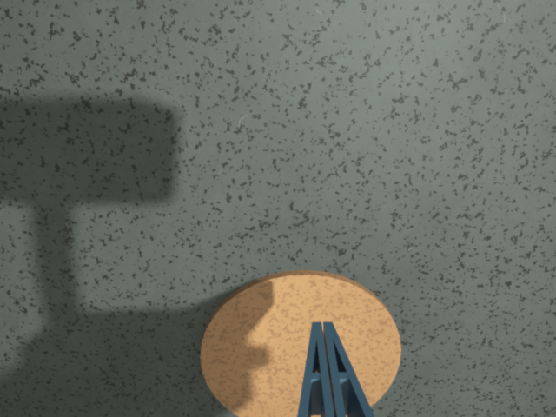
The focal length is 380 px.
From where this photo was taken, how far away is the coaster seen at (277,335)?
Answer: 0.184m
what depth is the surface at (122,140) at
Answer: 0.151m
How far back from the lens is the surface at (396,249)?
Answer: 0.172m
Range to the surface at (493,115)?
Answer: 0.150m
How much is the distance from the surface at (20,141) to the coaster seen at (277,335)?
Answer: 0.137m
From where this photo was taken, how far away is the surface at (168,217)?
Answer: 0.164m
